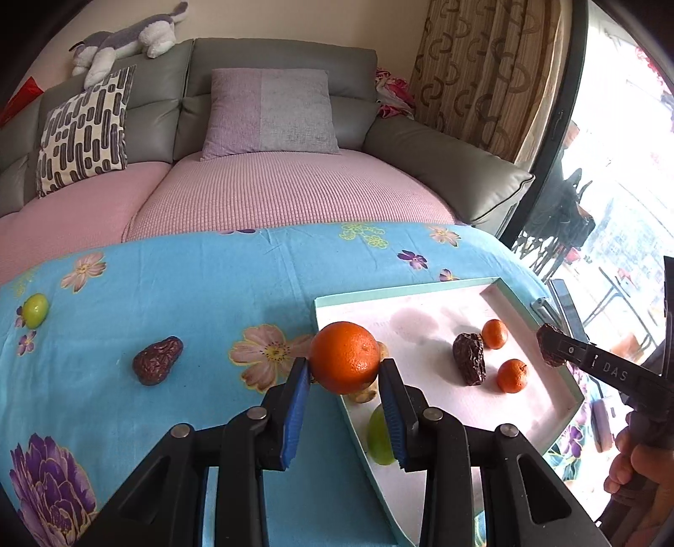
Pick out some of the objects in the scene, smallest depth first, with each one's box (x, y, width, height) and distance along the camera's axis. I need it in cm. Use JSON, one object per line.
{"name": "green fruit", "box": [367, 404, 28, 61], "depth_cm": 15.7}
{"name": "white tray", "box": [315, 278, 268, 267], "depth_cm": 28.0}
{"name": "pink and gray pillow", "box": [201, 68, 138, 92], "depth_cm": 55.0}

